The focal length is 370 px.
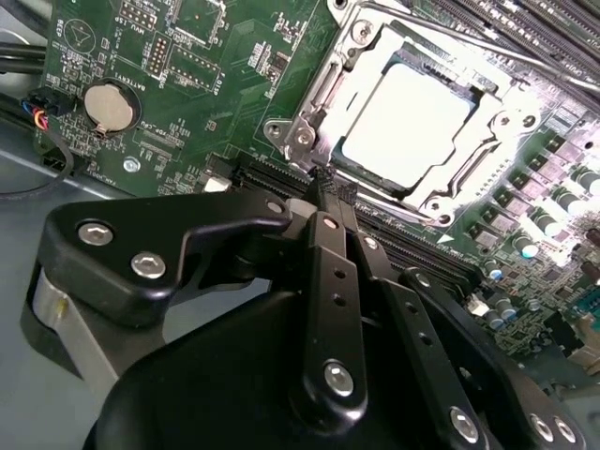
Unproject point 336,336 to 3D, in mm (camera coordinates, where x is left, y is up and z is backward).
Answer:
(-7, -22, -71)

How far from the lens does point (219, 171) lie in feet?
0.52

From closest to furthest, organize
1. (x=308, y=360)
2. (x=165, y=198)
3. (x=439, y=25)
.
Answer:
(x=308, y=360), (x=165, y=198), (x=439, y=25)

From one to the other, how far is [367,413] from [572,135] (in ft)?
0.52

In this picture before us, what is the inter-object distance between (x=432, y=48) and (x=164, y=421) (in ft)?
0.48

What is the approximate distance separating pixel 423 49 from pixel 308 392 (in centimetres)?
13.0

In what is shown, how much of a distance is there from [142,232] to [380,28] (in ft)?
0.37

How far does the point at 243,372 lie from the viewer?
0.212ft

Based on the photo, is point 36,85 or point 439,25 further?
point 36,85

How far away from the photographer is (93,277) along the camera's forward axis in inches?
2.61

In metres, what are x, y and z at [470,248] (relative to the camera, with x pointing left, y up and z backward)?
(-0.090, -0.013, -0.193)

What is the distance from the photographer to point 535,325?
0.22m

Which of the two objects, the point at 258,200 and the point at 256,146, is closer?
the point at 258,200

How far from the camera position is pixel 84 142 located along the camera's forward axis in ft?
0.56

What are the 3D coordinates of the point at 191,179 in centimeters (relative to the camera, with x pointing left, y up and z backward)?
(5.1, 2.1, -17.7)

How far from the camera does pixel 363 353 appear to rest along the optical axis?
70mm

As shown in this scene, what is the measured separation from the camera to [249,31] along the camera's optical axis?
0.470ft

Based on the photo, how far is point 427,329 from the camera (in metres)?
0.09

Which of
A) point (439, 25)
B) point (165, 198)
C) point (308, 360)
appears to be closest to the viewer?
point (308, 360)

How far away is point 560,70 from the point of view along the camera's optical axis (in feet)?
0.48

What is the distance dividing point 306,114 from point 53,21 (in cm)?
10.5

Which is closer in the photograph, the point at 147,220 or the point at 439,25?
the point at 147,220

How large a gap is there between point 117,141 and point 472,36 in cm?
15.5
